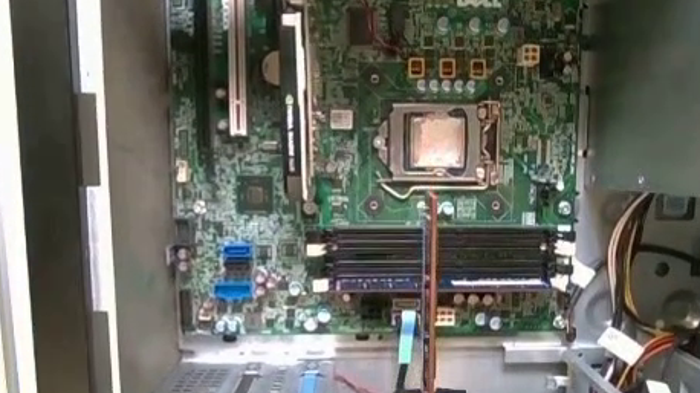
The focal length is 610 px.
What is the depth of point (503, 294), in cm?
37.4
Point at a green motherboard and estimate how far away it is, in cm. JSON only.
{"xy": [443, 58], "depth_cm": 35.9}
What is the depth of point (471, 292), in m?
0.37
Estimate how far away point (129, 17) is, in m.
0.30
